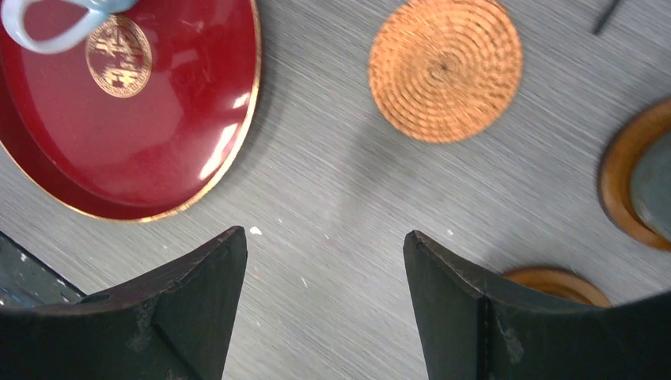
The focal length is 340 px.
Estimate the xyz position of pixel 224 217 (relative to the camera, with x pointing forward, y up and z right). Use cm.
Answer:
(32.2, -2.2, -10.1)

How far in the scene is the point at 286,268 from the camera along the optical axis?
0.318m

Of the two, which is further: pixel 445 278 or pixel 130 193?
pixel 130 193

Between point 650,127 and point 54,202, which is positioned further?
point 54,202

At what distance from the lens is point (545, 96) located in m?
0.240

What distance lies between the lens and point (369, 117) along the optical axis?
272mm

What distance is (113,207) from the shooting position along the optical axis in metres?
0.338

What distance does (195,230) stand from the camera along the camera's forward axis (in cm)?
33.3

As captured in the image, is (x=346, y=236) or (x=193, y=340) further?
(x=346, y=236)

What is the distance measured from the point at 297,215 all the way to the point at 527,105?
19.9 cm

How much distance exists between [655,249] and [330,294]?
25.0 cm

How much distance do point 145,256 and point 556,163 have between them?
38.4 cm

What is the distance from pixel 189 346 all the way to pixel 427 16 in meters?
0.250

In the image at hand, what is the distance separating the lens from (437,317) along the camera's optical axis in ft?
0.337

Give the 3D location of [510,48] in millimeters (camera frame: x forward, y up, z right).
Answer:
(234, 101, 124)

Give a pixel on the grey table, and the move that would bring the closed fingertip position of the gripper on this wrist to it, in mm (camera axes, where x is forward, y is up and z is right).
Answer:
(332, 158), offset (137, 48, 4)

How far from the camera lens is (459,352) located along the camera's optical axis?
0.086 meters

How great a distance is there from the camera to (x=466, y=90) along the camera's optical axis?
247mm

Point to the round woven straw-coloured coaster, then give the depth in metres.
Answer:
(445, 70), 0.247 metres
